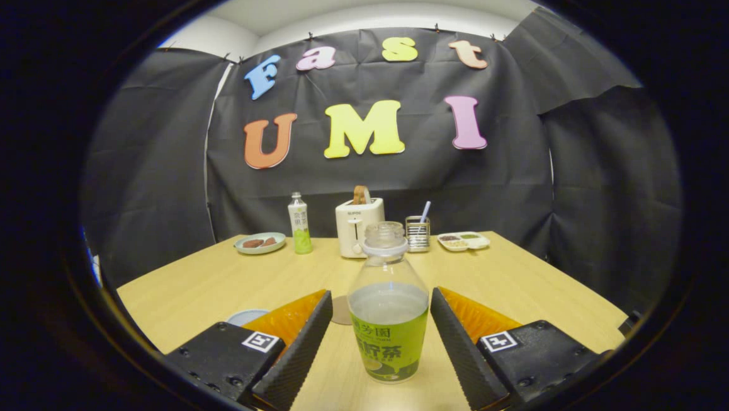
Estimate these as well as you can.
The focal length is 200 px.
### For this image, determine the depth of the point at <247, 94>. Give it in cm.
89.4 centimeters

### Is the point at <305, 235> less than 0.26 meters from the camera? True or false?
false

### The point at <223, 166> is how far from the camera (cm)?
91.3 centimeters

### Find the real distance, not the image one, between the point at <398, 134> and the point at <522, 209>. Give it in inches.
26.4 inches

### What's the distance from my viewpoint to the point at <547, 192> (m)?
0.650 meters

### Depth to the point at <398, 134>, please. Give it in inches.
31.5 inches

